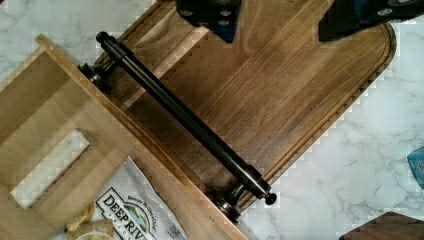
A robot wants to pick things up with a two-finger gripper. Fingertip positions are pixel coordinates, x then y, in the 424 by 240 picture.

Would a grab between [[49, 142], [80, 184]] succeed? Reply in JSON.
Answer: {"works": true}

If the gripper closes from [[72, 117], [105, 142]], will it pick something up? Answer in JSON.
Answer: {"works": false, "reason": "off_balance"}

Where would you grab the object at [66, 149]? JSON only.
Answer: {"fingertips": [[47, 150], [73, 184]]}

